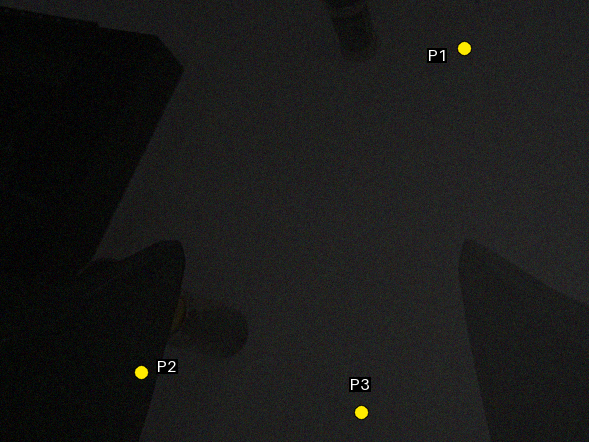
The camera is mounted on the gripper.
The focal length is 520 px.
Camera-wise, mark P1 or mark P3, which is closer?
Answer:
mark P3
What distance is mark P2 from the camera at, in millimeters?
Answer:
127
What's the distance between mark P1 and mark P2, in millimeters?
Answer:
451
